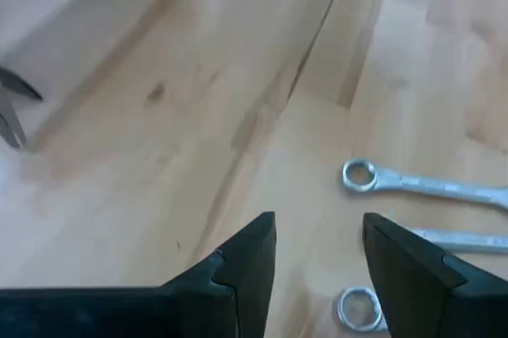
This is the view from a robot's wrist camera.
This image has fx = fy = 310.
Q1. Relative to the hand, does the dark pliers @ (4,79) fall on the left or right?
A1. left

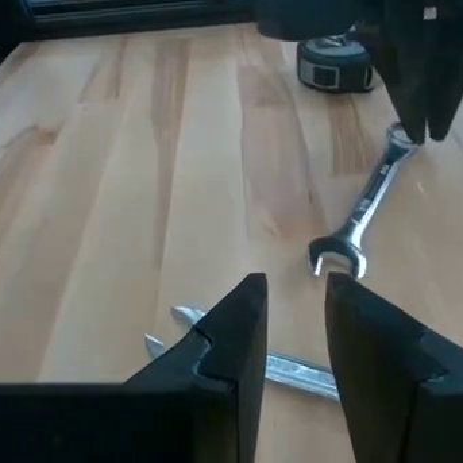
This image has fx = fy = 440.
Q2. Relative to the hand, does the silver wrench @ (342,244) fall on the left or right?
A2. right

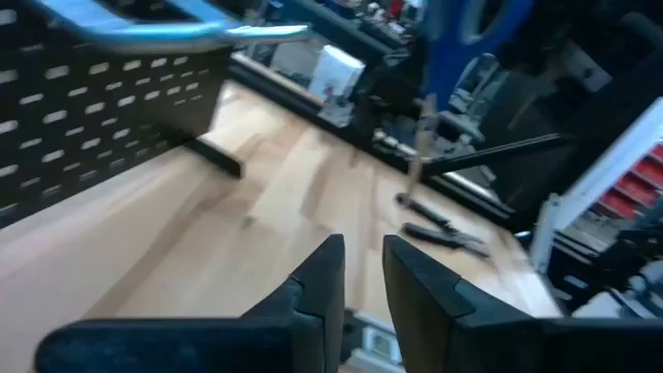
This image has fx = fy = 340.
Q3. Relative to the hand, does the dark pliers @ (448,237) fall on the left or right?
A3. right

